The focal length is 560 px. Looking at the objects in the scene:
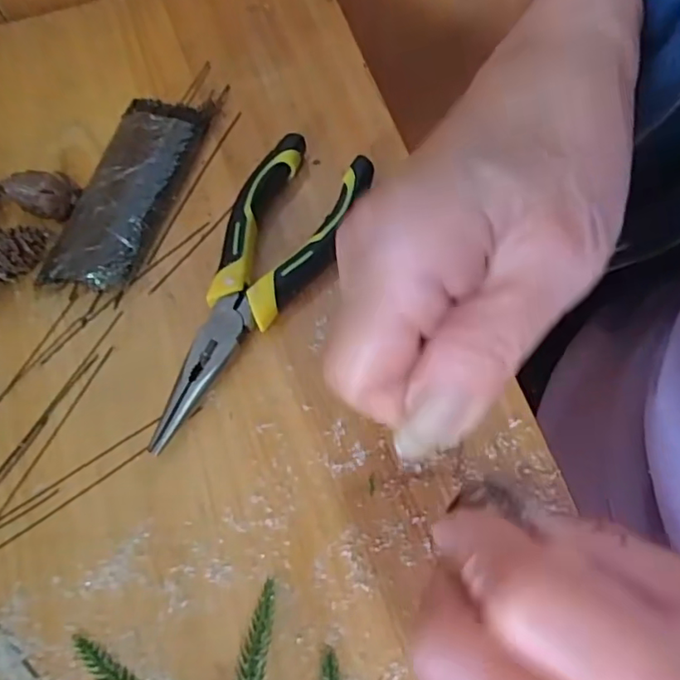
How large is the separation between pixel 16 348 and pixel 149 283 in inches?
2.59

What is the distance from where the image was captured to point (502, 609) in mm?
109

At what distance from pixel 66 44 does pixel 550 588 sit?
37.0 cm

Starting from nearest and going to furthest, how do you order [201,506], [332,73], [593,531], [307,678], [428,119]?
1. [593,531]
2. [307,678]
3. [201,506]
4. [332,73]
5. [428,119]

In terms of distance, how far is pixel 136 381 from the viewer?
0.246 meters

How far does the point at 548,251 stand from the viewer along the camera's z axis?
0.433 ft

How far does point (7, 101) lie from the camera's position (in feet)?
1.005

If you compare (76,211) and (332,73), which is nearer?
(76,211)

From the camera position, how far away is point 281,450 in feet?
0.764

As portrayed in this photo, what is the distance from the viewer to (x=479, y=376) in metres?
0.138

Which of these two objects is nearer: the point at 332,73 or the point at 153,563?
the point at 153,563

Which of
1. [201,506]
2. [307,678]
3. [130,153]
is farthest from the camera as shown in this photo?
[130,153]

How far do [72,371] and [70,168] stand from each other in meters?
0.114

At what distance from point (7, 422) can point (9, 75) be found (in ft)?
0.667

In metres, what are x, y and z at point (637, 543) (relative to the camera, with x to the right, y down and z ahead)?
(0.076, 0.052, 0.142)

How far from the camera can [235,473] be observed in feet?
0.753

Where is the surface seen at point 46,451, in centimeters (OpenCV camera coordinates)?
(-12.4, 4.7, 23.6)

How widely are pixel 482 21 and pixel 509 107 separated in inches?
13.62

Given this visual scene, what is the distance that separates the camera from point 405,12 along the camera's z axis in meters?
0.411

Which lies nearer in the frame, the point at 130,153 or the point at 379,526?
the point at 379,526

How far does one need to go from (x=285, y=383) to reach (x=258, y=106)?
15.9cm

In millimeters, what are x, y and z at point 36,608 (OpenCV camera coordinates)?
(-116, 103, 213)

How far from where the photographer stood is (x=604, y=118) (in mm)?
138
